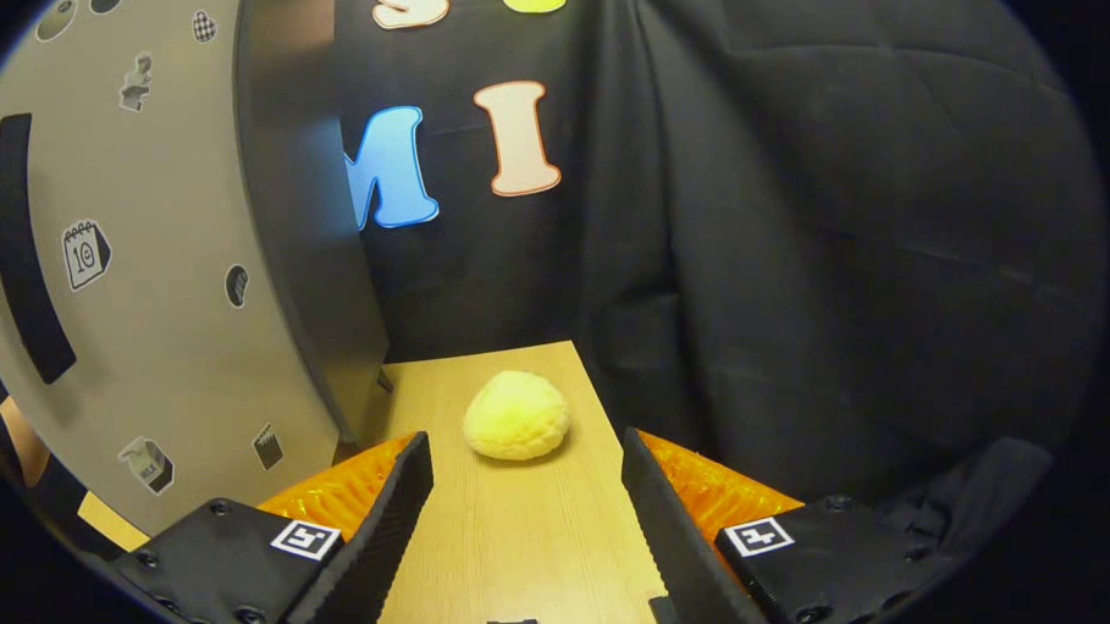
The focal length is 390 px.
The real-world width of the fuzzy yellow ball at pixel <514, 419> is close to 140 mm.
